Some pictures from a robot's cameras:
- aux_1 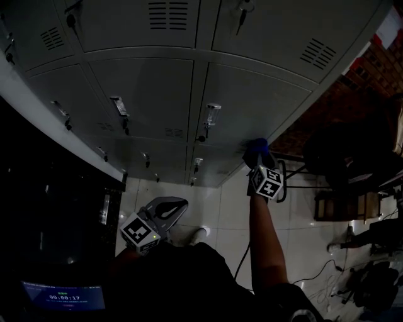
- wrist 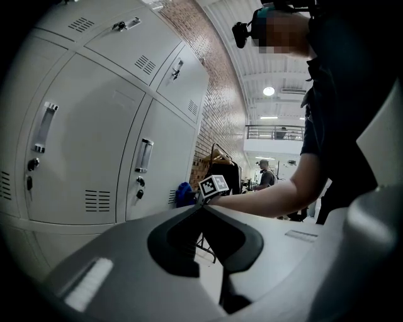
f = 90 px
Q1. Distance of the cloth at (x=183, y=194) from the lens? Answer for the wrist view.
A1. It's roughly 41cm from the lens.

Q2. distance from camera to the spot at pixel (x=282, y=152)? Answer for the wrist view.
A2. It's 333cm away.

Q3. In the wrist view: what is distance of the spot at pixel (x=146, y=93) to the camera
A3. 25cm from the camera.

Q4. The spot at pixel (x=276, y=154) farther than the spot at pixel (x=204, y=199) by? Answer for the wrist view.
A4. 321cm behind.

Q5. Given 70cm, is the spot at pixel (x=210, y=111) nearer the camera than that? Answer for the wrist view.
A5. No

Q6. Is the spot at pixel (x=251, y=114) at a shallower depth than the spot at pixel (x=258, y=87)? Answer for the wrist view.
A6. No

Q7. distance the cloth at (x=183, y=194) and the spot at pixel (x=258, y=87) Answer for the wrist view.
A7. My estimate is 506cm.

